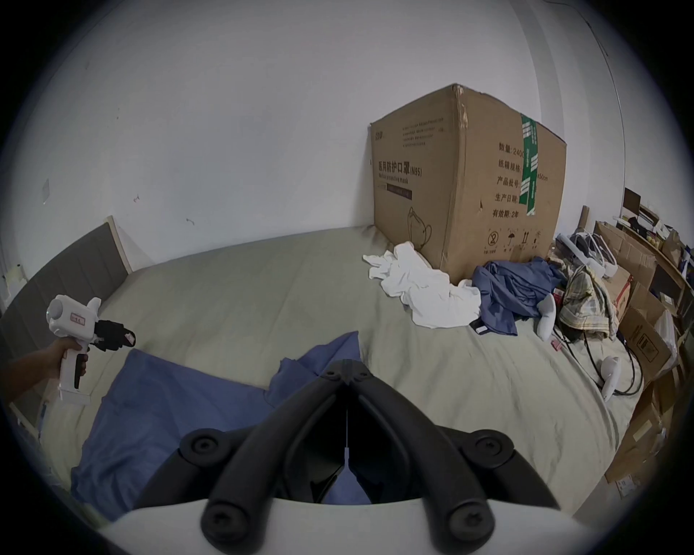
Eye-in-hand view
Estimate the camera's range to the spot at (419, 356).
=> I'd estimate 0.333 m.
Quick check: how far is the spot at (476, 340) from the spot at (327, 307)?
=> Around 0.332 m, point to point.
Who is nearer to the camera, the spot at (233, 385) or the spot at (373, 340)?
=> The spot at (233, 385) is in front.
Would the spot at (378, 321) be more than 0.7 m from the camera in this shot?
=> no
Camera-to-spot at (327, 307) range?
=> It's about 0.469 m away.
